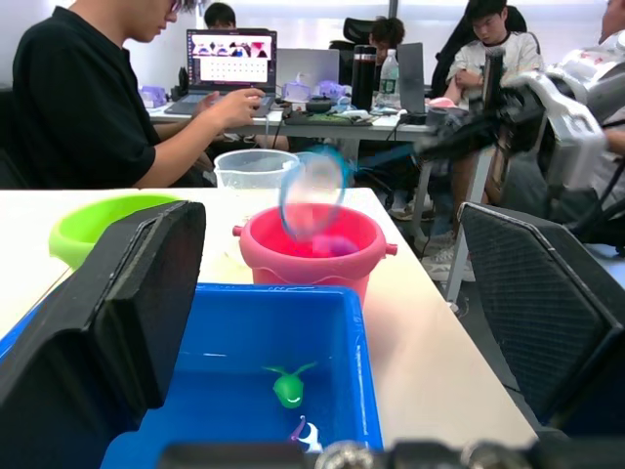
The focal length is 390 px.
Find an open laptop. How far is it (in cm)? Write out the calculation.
Pixel: (232, 61)
Opposite edges: (188, 71), (275, 73)
Span in pixels = √((275 − 188)² + (73 − 71)²) = 87 px
Physical span ≈ 33.8 cm
Distance from the camera = focal length × physical span ÷ span in pixels = 390 × 33.8 ÷ 87 = 151.5 cm
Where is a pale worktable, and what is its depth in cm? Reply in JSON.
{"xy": [430, 352], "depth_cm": 32.7}
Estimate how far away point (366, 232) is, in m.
0.33
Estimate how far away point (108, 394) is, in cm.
6.2
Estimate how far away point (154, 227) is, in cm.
7.2
